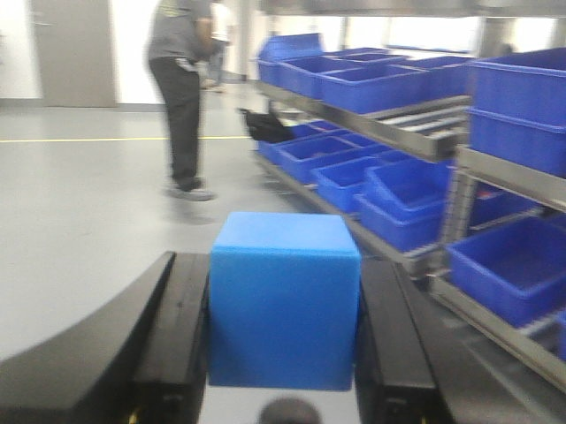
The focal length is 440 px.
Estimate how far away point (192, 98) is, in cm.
253.4
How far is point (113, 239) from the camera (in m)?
2.239
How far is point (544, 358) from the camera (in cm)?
133.1
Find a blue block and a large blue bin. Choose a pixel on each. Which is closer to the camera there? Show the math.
Blue block: pixel (286, 268), depth ≈ 9.6 cm
Large blue bin: pixel (509, 265), depth ≈ 173.1 cm
Comparison: 9.6 < 173.1
Closer to the camera: blue block
